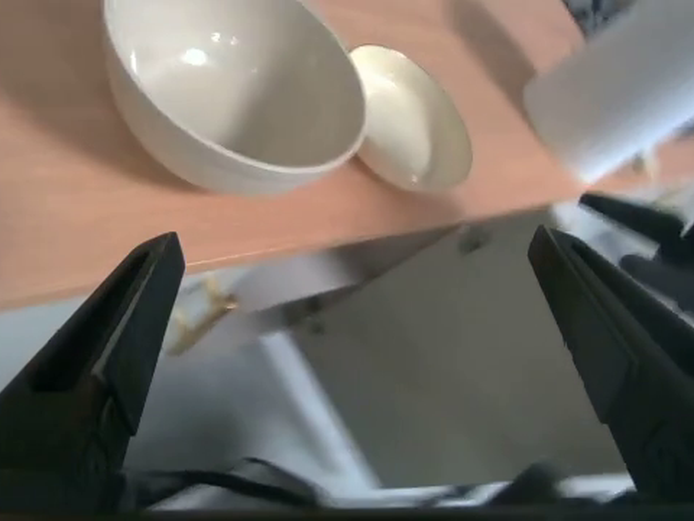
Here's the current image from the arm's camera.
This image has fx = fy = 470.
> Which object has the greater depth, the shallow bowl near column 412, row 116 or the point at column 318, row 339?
The point at column 318, row 339
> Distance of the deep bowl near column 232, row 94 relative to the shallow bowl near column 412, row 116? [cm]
19 centimetres
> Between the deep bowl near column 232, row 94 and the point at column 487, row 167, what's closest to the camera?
The deep bowl near column 232, row 94
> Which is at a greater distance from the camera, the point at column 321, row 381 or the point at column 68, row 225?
The point at column 321, row 381
